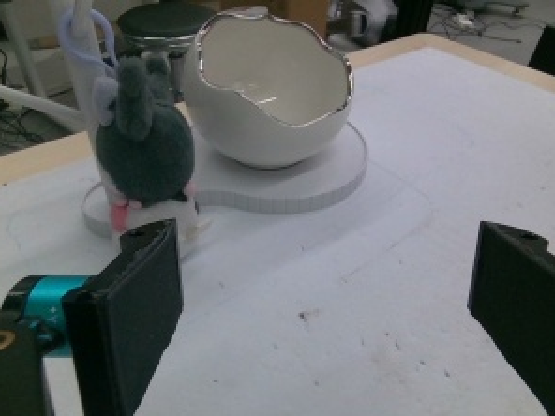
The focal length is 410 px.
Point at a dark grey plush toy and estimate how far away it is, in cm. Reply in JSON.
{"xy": [145, 137], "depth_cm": 22.1}
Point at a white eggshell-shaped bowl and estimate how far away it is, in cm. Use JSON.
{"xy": [269, 79], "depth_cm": 36.9}
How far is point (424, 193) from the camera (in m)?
0.350
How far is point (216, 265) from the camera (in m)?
0.279
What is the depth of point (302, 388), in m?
0.218
